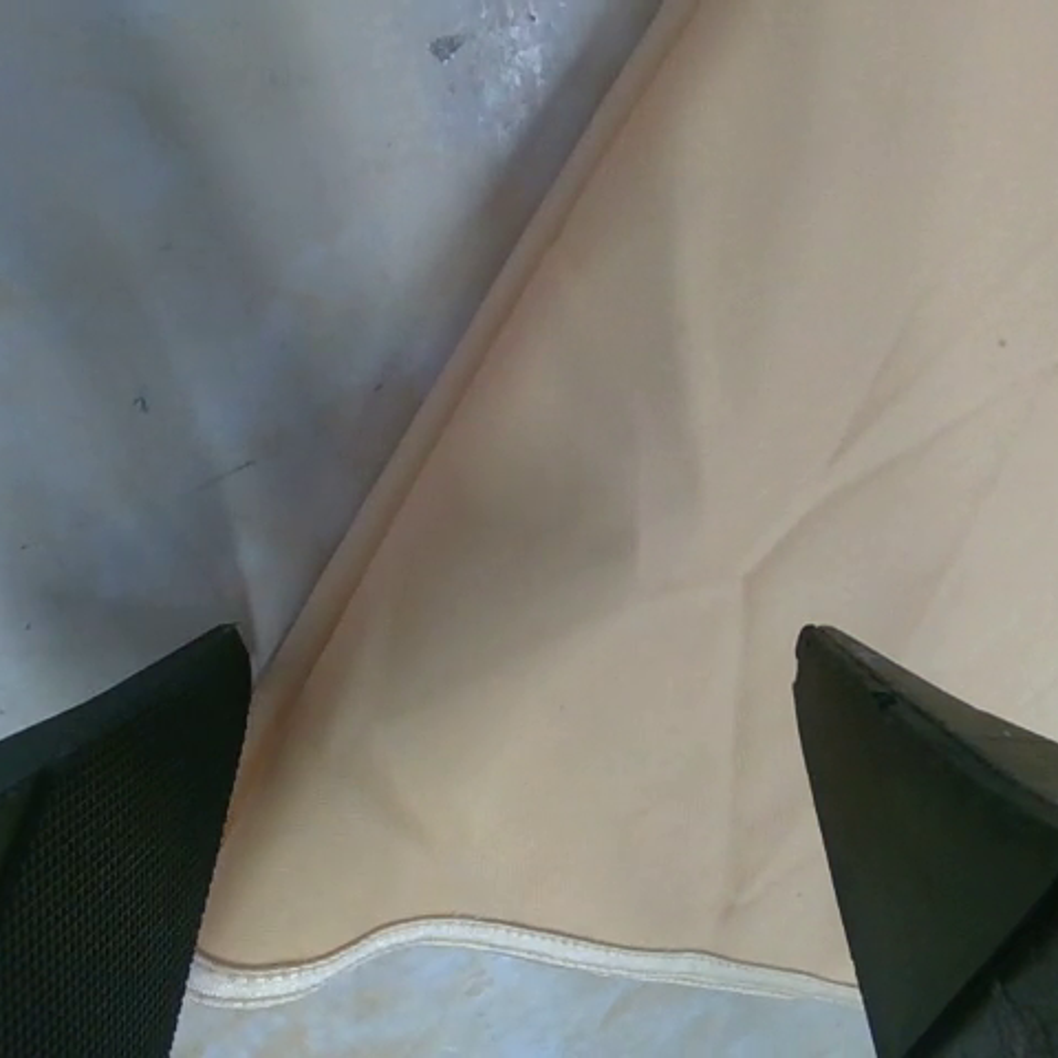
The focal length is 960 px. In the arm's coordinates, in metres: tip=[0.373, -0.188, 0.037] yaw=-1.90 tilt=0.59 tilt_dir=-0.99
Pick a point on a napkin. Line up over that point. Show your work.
Napkin: at (807, 419)
Spot straight below the gripper: (476, 594)
Gap right in the image ~ 0.067 m
Gap up in the image ~ 0.025 m
Image right, in the arm's axes = (cos(yaw), sin(yaw)) = (cos(-1.90), sin(-1.90)) = (-0.323, -0.946)
Image up, in the arm's axes = (-sin(yaw), cos(yaw)) = (0.946, -0.323)
Move = gap right * image right + gap up * image up = 0.067 * (-0.323, -0.946) + 0.025 * (0.946, -0.323) = (0.002, -0.071) m
Target = tip + move = (0.373, -0.188) + (0.002, -0.071) = (0.375, -0.259) m
Length of the move = sqrt(0.002**2 + (-0.071)**2) = 0.071 m
Lined up before the move (within 0.02 m)? 0.071 >= 0.02, so no
